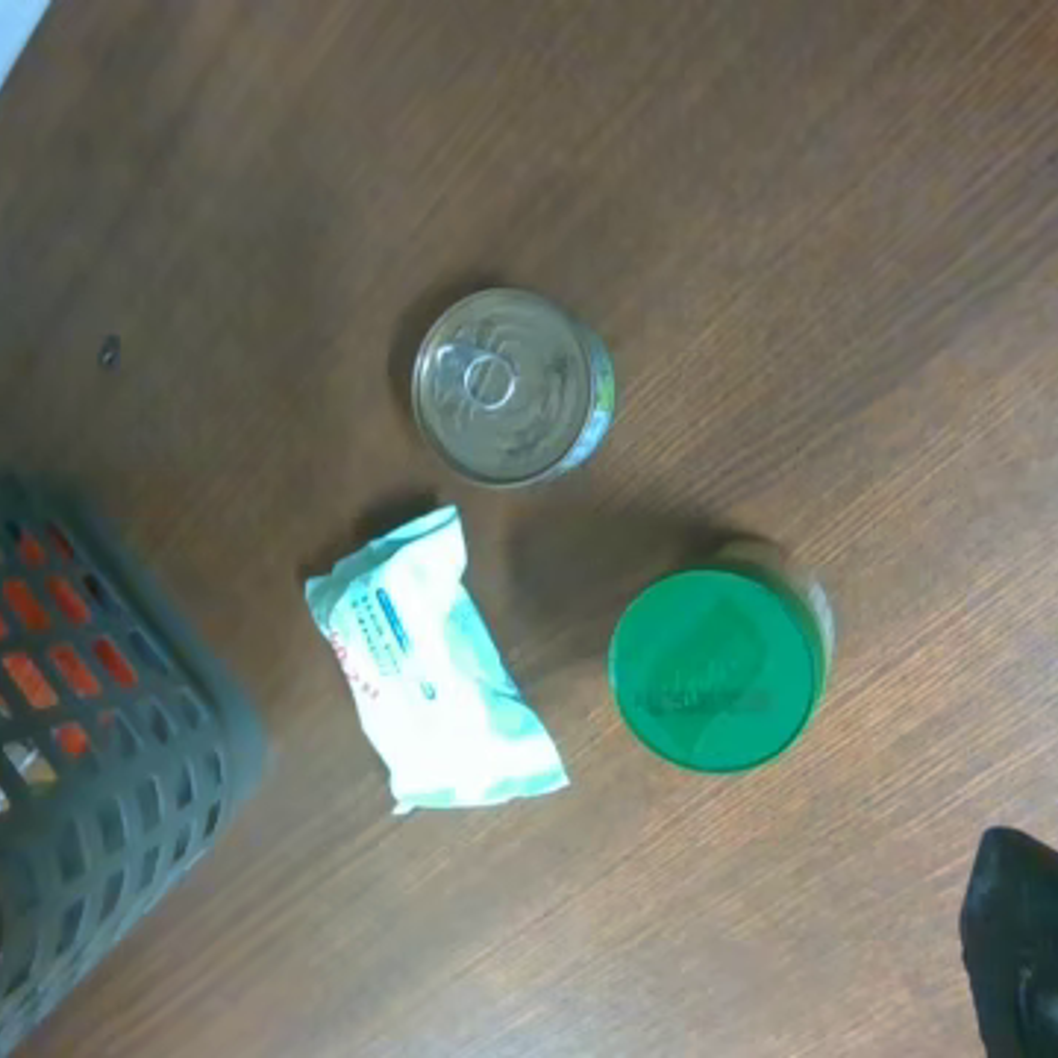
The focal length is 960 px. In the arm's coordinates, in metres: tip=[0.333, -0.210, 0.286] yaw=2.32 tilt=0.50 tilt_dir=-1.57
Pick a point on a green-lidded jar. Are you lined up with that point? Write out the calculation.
Green-lidded jar: at (721, 648)
Where the gripper would land: (753, 581)
Offset right in the picture ≈ -0.009 m
Offset up in the picture ≈ -0.022 m
Picture right, in the arm's axes = (cos(yaw), sin(yaw)) = (cos(2.32), sin(2.32)) = (-0.681, 0.732)
Picture up, in the arm's axes = (-sin(yaw), cos(yaw)) = (-0.732, -0.681)
Move = offset right * picture right + offset up * picture up = -0.009 * (-0.681, 0.732) + (-0.022) * (-0.732, -0.681) = (0.022, 0.008) m
New position = tip + move = (0.333, -0.210) + (0.022, 0.008) = (0.355, -0.202) m
Distance to move = sqrt(0.022^2 + 0.008^2) = 0.023 m
Lined up (within 0.02 m)? 0.023 >= 0.02, so no
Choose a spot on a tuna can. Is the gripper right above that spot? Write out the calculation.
Tuna can: at (512, 371)
Where the gripper would land: (753, 581)
Offset right in the picture ≈ -0.098 m
Offset up in the picture ≈ 0.068 m
Picture right, in the arm's axes = (cos(yaw), sin(yaw)) = (cos(2.32), sin(2.32)) = (-0.681, 0.732)
Picture up, in the arm's axes = (-sin(yaw), cos(yaw)) = (-0.732, -0.681)
Move = offset right * picture right + offset up * picture up = -0.098 * (-0.681, 0.732) + 0.068 * (-0.732, -0.681) = (0.017, -0.118) m
New position = tip + move = (0.333, -0.210) + (0.017, -0.118) = (0.350, -0.328) m
Distance to move = sqrt(0.017^2 + (-0.118)^2) = 0.119 m
Lined up (within 0.02 m)? 0.119 >= 0.02, so no
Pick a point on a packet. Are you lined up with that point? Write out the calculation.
Packet: at (454, 730)
Where the gripper would land: (753, 581)
Offset right in the picture ≈ -0.120 m
Offset up in the picture ≈ -0.074 m
Picture right, in the arm's axes = (cos(yaw), sin(yaw)) = (cos(2.32), sin(2.32)) = (-0.681, 0.732)
Picture up, in the arm's axes = (-sin(yaw), cos(yaw)) = (-0.732, -0.681)
Move = offset right * picture right + offset up * picture up = -0.120 * (-0.681, 0.732) + (-0.074) * (-0.732, -0.681) = (0.136, -0.037) m
New position = tip + move = (0.333, -0.210) + (0.136, -0.037) = (0.469, -0.247) m
Distance to move = sqrt(0.136^2 + (-0.037)^2) = 0.141 m
Lined up (within 0.02 m)? 0.141 >= 0.02, so no
